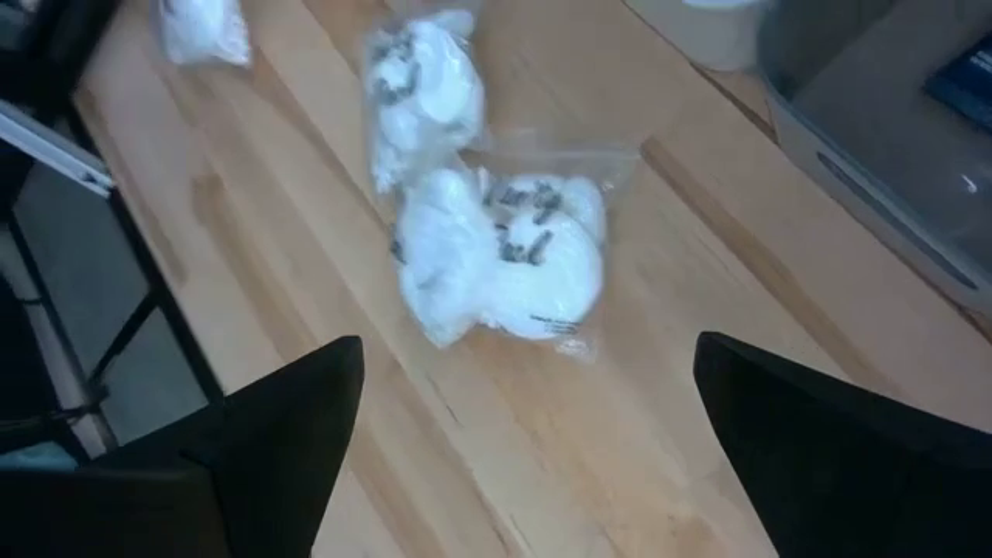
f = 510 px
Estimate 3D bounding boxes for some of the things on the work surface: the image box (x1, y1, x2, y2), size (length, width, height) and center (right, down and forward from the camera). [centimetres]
clear plastic bag: [394, 141, 639, 360]; [10.6, 8.9, 5.7]; [0.6, -1.8, 24.1] cm

